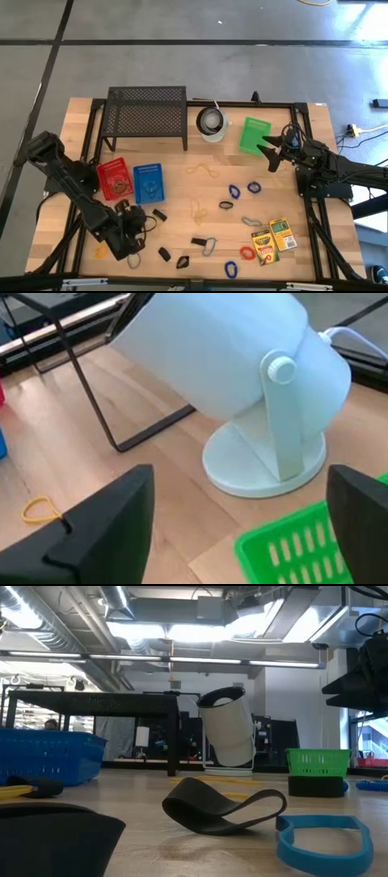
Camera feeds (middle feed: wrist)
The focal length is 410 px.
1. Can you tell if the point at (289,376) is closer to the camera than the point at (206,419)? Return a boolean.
True
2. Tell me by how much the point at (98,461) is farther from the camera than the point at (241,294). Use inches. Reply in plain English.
The front-to-back separation from the point at (241,294) back to the point at (98,461) is 7.1in.
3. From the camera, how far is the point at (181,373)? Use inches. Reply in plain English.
From where the picture was taken, the point at (181,373) is about 10.2in away.
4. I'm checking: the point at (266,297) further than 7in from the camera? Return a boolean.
True
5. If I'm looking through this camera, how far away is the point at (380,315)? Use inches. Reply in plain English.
Seen from the camera, the point at (380,315) lies at a depth of 88.3in.
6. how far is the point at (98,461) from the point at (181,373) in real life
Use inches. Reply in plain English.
The real-world distance between the point at (181,373) and the point at (98,461) is approximately 7.4in.
